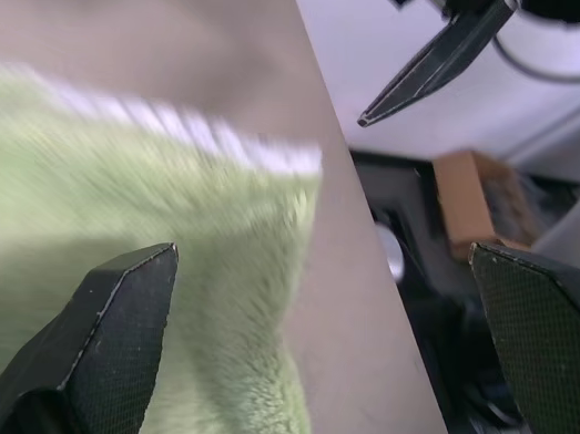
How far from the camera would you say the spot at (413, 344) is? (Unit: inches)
Approximately 9.1 in
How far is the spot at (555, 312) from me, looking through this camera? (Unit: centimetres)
Approximately 7.2 cm
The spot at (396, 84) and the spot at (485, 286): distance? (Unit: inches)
Approximately 3.5 in
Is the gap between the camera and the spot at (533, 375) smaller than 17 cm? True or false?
True
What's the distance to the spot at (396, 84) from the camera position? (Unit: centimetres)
Approximately 15.9 cm
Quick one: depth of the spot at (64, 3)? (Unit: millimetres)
Approximately 213 mm
